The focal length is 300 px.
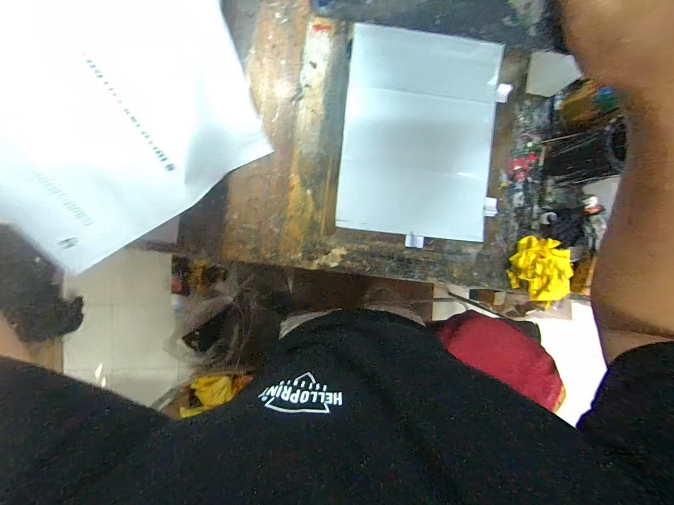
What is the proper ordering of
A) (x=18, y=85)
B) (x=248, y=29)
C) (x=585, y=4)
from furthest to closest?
1. (x=248, y=29)
2. (x=18, y=85)
3. (x=585, y=4)

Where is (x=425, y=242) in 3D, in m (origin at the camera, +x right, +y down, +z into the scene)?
(0.201, -0.024, 0.676)

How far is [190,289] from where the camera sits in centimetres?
88.2

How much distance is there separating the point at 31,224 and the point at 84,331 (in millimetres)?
1288

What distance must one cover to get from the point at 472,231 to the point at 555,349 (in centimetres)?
49.8

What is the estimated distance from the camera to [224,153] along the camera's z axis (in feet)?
1.877

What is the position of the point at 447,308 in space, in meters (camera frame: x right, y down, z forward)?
(0.547, 0.277, 1.477)

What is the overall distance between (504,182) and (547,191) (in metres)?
0.093

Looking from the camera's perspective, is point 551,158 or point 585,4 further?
point 551,158

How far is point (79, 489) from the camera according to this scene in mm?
315

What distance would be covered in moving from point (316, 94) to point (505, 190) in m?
0.478

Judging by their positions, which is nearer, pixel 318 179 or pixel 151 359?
pixel 318 179

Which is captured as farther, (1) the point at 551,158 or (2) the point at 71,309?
(2) the point at 71,309

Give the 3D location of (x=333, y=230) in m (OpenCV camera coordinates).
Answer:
(-0.008, -0.049, 0.668)

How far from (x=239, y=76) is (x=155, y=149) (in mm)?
217

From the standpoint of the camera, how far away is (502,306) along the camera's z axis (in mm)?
783

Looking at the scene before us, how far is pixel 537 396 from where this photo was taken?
91.0 centimetres

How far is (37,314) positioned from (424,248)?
1737mm

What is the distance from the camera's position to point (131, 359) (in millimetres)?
1501

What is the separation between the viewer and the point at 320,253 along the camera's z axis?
665mm

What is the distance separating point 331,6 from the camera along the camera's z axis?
0.668 feet

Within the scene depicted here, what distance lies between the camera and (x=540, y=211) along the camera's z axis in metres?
0.678

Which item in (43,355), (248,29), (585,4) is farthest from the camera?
(43,355)
